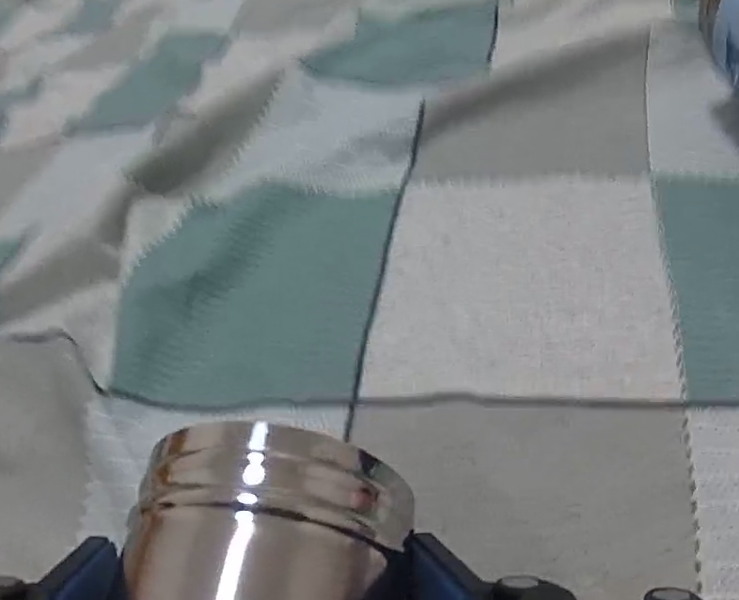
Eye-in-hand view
So is the polished stainless-steel cup @ [259, 591] further from the camera than 6.3 cm, would you say? Format: JSON
Answer: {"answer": true}
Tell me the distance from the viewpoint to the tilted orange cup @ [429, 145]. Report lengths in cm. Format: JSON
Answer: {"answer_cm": null}
Give the pixel coordinates of the green-and-grey checked bedspread. Format: JSON
Answer: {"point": [523, 309]}
